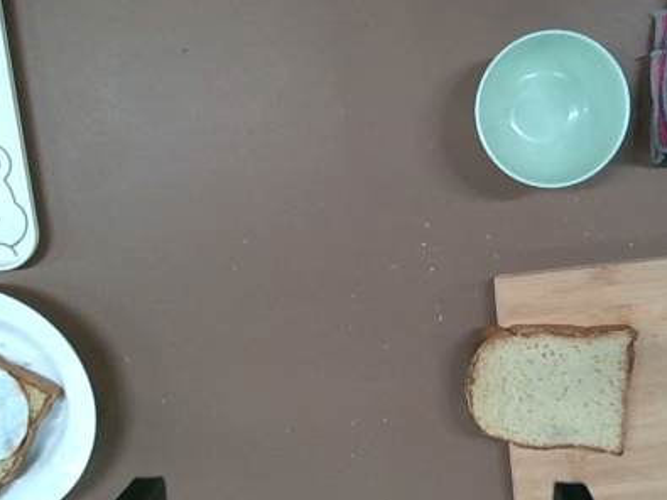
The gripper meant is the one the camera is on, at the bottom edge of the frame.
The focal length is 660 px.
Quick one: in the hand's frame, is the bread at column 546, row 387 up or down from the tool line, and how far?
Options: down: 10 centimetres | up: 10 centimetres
down: 10 centimetres
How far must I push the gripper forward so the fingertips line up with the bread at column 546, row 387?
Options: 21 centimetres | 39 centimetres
39 centimetres
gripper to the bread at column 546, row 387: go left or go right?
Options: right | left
right
